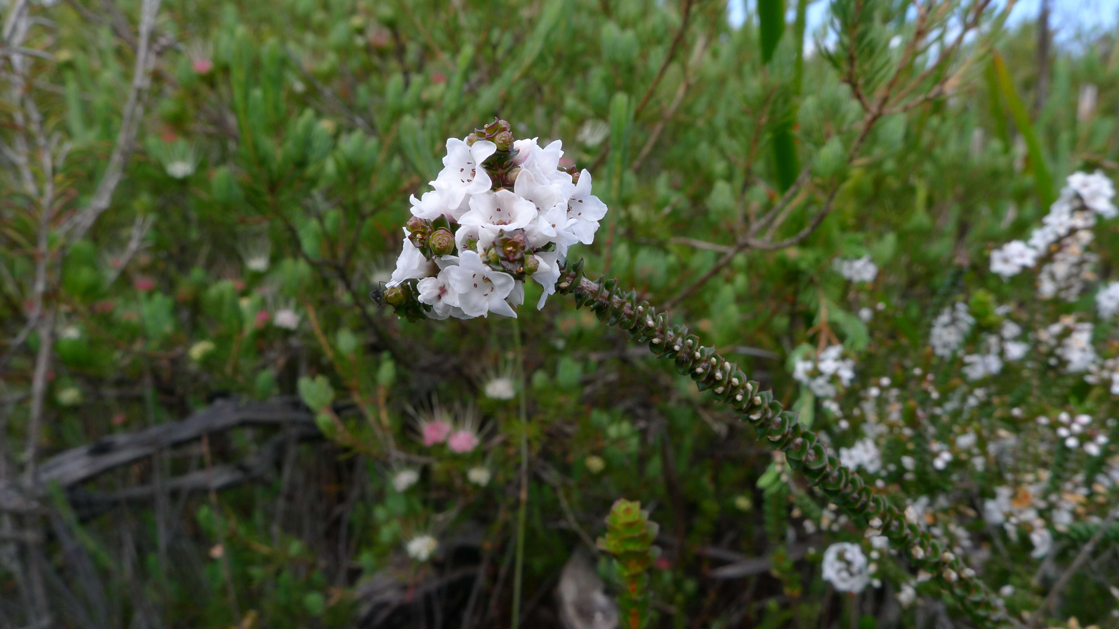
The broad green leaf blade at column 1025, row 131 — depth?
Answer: about 640 mm
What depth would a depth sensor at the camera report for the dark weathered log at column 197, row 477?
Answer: about 694 mm
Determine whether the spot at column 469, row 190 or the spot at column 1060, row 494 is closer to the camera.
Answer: the spot at column 469, row 190
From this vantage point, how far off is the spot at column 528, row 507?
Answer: about 673 mm
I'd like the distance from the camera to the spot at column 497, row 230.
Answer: about 290 mm
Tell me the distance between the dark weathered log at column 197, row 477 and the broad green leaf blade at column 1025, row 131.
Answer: about 713 mm
